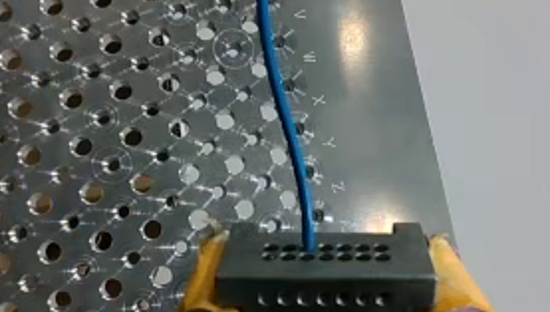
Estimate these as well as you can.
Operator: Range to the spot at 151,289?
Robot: 25.1 centimetres
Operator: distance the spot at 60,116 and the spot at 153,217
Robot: 5.6 centimetres
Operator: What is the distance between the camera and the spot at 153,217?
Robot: 25.4 centimetres
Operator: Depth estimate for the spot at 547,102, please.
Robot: 29.7 centimetres
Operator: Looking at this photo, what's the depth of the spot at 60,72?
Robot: 25.6 centimetres
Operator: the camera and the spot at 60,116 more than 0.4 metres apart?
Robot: nope
